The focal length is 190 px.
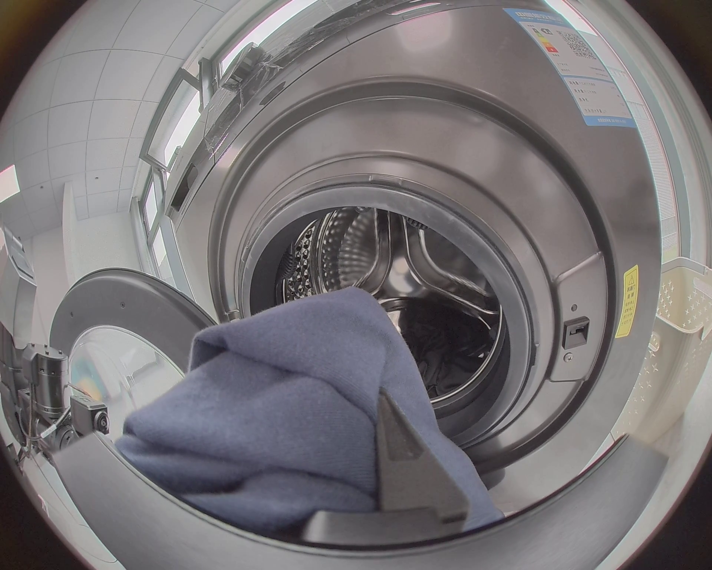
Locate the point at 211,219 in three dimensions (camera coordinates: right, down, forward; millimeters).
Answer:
(-192, -85, 210)

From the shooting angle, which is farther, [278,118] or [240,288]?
[240,288]

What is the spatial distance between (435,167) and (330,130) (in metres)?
0.083

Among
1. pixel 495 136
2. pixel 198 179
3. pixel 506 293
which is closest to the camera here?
pixel 495 136

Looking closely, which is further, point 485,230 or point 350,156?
point 350,156

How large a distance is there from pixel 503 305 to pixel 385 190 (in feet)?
0.370

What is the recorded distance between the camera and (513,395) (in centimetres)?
12.2

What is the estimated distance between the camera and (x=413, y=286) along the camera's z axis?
0.426 meters

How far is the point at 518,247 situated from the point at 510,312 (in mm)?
44

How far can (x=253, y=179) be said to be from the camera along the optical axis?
0.165 meters

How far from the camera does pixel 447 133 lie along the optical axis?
0.094m

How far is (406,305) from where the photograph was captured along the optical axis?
0.447m

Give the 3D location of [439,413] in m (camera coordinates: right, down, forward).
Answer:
(0.109, 0.169, 0.212)

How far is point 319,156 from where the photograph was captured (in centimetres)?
13.4

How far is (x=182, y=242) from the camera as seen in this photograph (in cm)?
27.1

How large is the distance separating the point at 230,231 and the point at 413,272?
1.151 ft

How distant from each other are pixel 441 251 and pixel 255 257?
1.146ft

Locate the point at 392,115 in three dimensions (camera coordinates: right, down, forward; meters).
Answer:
(0.024, -0.114, 0.102)

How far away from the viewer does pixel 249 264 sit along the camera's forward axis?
204mm

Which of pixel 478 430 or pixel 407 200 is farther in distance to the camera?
pixel 478 430

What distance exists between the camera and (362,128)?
11.4 centimetres

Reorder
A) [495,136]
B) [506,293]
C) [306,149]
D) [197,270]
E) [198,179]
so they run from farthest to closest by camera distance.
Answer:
[197,270]
[198,179]
[306,149]
[506,293]
[495,136]

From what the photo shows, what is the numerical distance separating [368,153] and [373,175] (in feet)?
0.057
